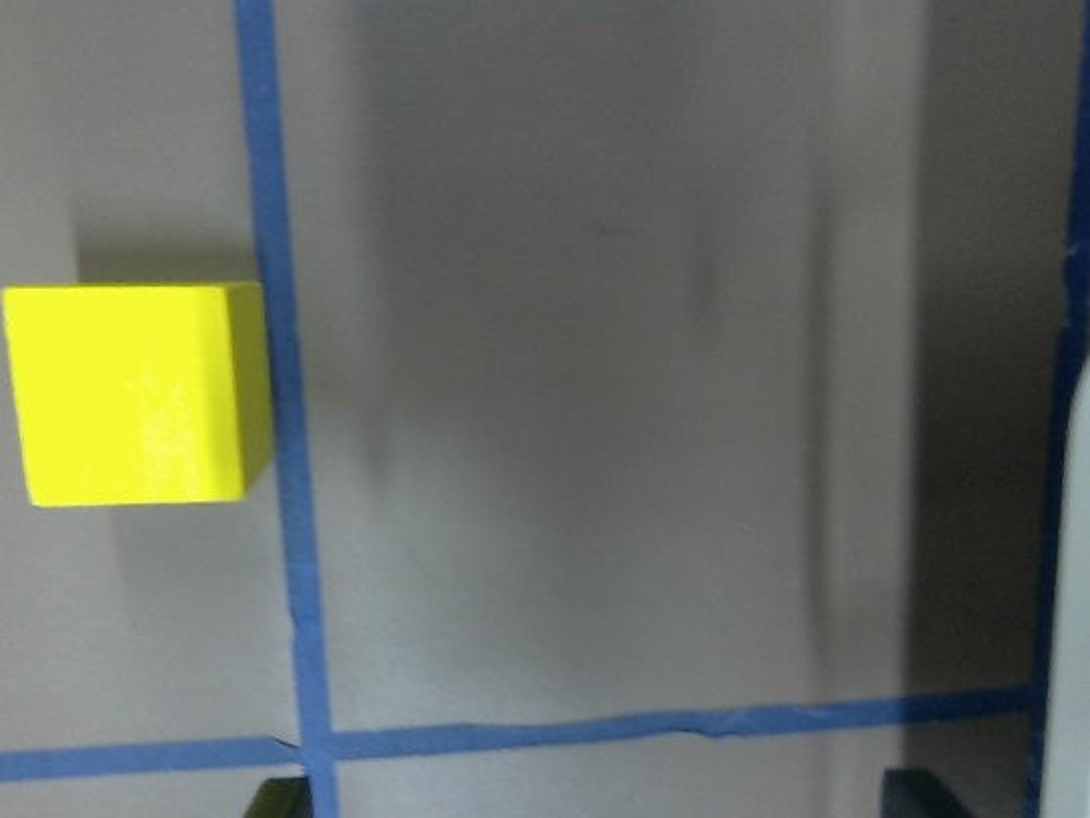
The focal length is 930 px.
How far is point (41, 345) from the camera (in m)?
0.212
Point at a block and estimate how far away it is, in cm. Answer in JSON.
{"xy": [141, 377], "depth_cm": 21.6}
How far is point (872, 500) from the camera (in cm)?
29.3
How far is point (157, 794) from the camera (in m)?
0.289
